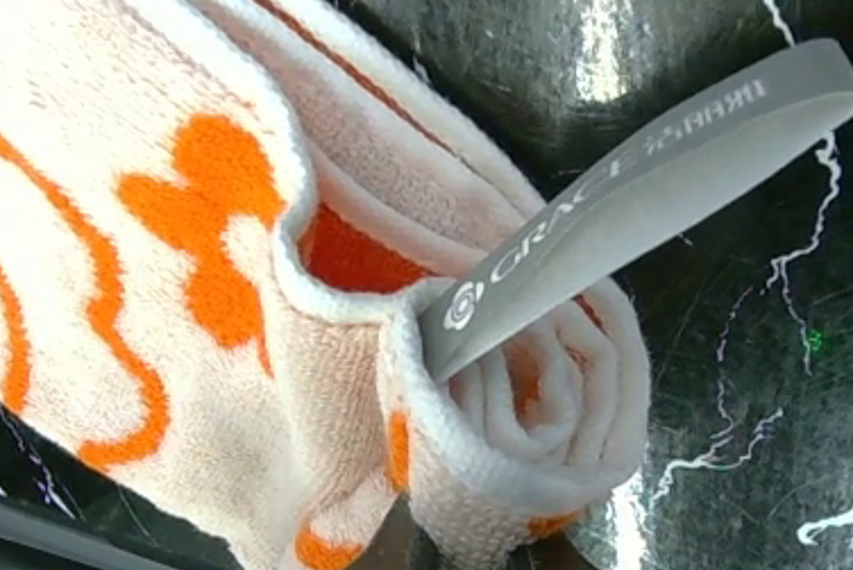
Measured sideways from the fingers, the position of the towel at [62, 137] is 0.07 m to the left.
